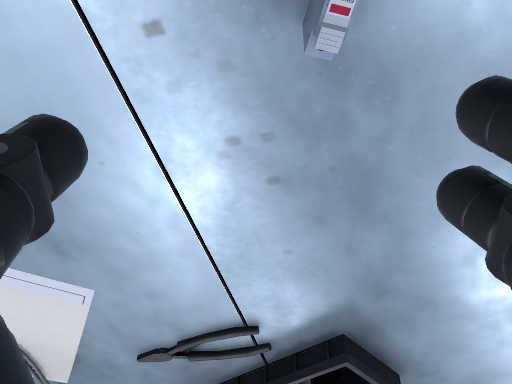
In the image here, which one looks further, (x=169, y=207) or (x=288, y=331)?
(x=288, y=331)

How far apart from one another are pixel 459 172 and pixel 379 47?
200 millimetres

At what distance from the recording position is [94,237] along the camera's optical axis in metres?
0.479

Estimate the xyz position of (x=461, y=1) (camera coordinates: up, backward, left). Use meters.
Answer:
(0.124, -0.306, -0.134)

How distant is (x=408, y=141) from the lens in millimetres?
382

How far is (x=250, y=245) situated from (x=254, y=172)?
0.096 meters

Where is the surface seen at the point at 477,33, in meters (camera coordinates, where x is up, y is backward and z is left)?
(0.108, -0.320, -0.151)

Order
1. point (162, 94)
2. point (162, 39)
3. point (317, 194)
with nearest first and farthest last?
point (162, 39)
point (162, 94)
point (317, 194)

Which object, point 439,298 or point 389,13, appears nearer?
point 389,13

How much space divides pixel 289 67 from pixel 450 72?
0.381ft

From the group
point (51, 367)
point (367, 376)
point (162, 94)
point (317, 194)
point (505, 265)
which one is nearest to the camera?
point (505, 265)

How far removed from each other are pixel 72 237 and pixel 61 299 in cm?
11.7

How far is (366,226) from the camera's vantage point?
1.475ft

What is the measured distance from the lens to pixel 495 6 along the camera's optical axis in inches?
12.10

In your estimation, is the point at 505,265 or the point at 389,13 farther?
the point at 389,13

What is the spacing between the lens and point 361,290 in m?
0.517

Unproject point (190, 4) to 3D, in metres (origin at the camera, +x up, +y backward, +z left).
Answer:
(0.126, -0.316, 0.044)

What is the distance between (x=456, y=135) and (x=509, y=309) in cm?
26.4

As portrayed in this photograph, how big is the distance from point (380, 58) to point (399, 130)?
0.066 m

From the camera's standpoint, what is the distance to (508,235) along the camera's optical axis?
13.1cm

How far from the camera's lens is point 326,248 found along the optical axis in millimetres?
473

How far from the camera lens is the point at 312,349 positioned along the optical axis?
59.5 centimetres

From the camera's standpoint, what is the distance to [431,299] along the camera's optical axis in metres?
0.522
